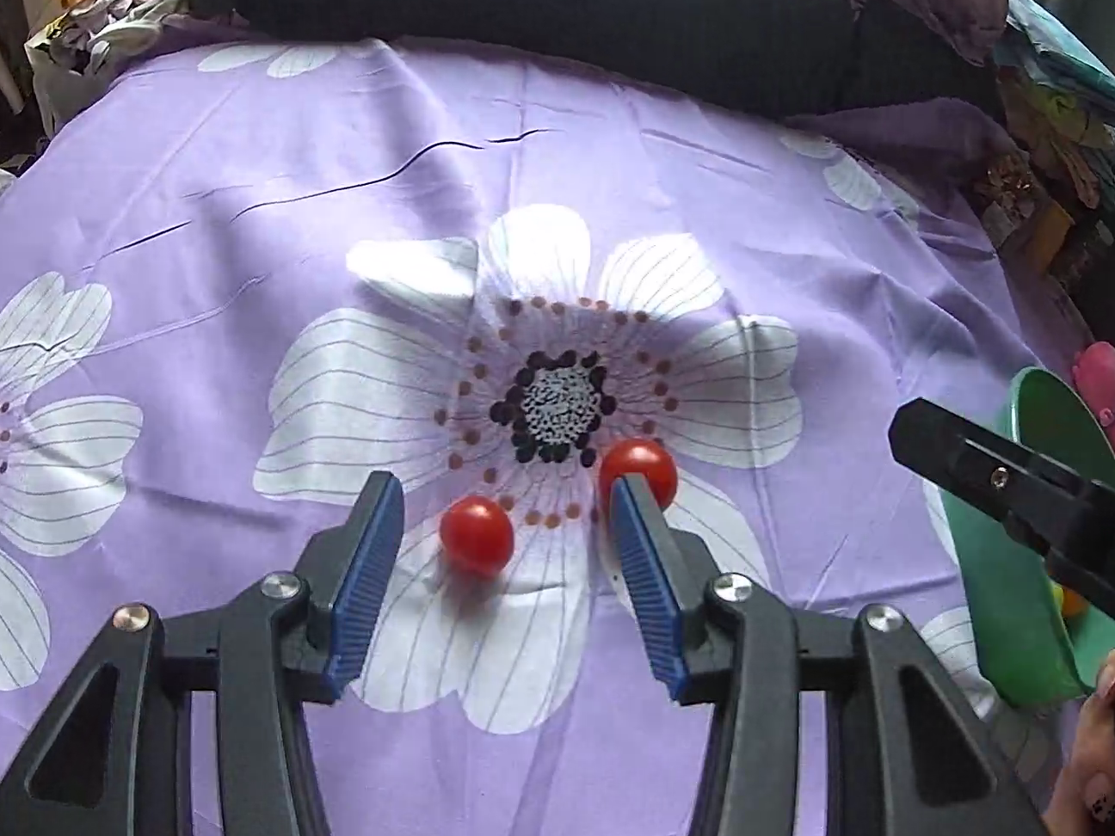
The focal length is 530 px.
> To end up at the purple flowered cloth near (274, 273), should the small red tomato near (475, 526) be nudged left or right?
left
> When the purple flowered cloth near (274, 273) is moved to the small red tomato near (475, 526), is the motion up or down in the image?
down
> Compared with 13 mm, is the small red tomato near (475, 526) narrower? Reply YES or NO.
NO.
